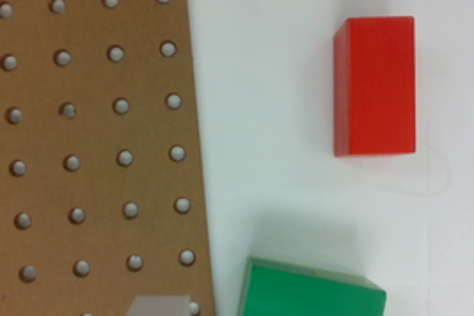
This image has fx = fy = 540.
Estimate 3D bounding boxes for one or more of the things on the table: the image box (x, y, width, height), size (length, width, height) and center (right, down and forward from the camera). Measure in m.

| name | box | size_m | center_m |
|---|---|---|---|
| red rectangular block | [334, 18, 81, 138] | [0.057, 0.030, 0.028] | [0.059, -0.029, 0.248] |

